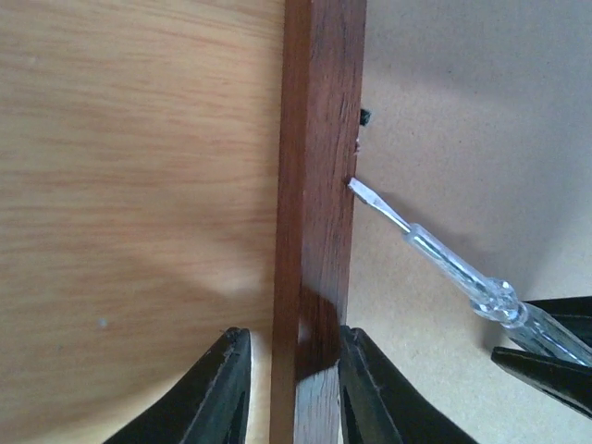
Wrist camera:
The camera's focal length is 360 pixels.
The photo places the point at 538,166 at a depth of 142 millimeters.
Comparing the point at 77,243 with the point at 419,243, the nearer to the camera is the point at 77,243.
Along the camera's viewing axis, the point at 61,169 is 77 millimeters out.
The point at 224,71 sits 88 millimeters from the camera.
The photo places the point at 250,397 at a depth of 103 millimeters.
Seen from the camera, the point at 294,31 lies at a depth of 90 millimeters.
